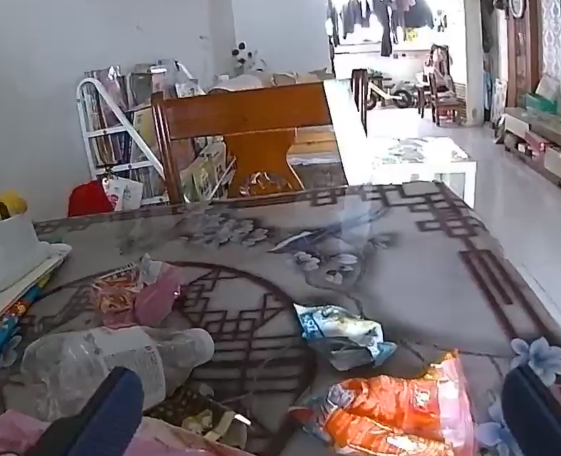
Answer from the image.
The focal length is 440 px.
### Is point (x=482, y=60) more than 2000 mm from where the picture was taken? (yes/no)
Yes

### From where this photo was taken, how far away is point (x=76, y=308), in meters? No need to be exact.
Looks like 0.50 m.

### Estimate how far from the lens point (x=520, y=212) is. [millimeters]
That's 2329 mm.

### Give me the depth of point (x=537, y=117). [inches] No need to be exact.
It's 119 in away.

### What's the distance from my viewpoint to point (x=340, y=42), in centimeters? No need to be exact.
Roughly 484 cm.

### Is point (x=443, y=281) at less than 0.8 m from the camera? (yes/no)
Yes

